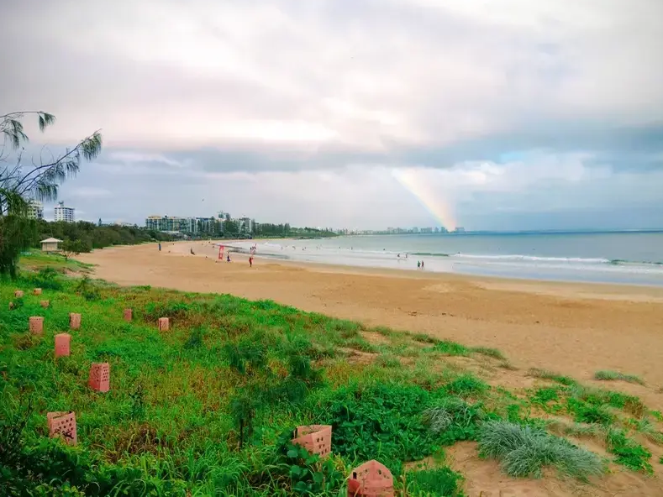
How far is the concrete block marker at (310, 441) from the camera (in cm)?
384.8
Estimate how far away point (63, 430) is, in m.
4.047
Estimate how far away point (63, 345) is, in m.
6.758
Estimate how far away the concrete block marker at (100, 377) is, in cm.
558.6
